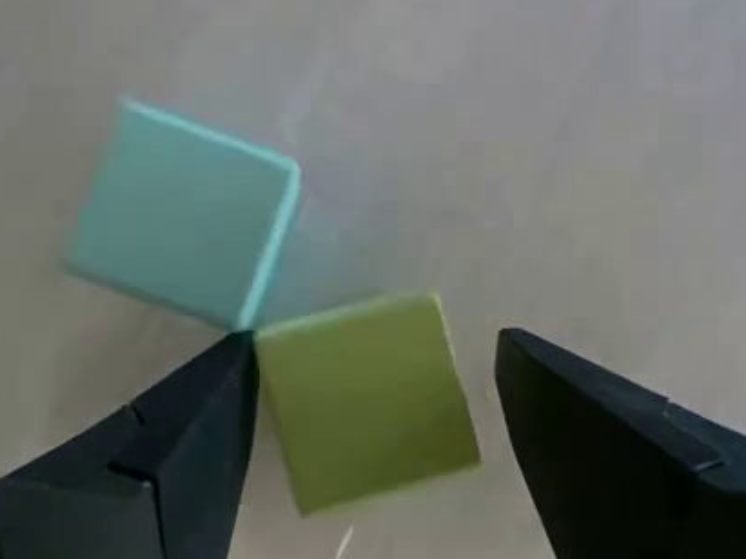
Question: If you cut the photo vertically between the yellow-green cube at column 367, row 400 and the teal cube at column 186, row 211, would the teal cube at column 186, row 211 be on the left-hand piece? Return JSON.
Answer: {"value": "yes"}

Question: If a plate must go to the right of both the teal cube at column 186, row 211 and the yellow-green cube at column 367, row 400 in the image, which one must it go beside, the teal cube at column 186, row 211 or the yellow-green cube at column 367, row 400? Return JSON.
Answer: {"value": "the yellow-green cube"}

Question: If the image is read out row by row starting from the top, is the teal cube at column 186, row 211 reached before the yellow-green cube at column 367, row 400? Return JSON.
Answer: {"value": "yes"}

